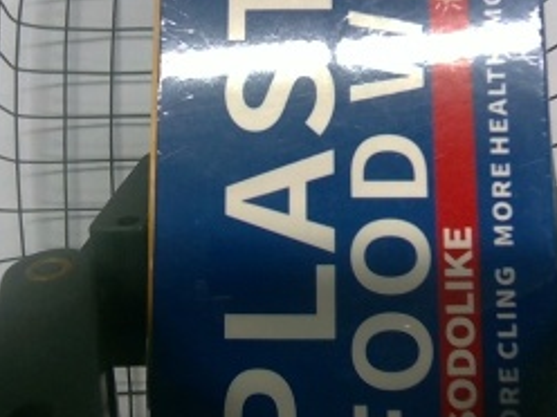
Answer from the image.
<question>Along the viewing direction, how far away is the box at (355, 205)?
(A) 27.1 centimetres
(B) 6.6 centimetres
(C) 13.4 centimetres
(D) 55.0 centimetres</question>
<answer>(B)</answer>
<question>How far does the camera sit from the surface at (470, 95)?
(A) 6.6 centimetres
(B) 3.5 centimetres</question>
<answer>(A)</answer>
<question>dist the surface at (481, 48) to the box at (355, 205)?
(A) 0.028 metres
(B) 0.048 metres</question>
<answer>(A)</answer>
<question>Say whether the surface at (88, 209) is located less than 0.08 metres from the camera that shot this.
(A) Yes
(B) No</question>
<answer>(B)</answer>
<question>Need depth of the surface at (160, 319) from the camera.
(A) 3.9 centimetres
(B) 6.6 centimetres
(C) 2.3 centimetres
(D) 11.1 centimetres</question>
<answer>(B)</answer>
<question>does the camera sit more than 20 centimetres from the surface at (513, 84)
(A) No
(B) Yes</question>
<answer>(A)</answer>
